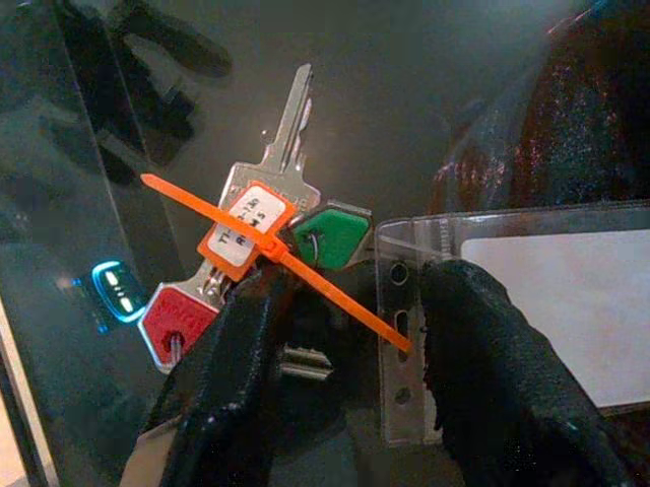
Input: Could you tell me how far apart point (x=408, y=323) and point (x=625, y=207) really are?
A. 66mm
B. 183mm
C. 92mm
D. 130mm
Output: A
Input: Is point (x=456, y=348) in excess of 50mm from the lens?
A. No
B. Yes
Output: B
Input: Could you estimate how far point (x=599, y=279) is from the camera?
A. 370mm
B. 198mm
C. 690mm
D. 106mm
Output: D
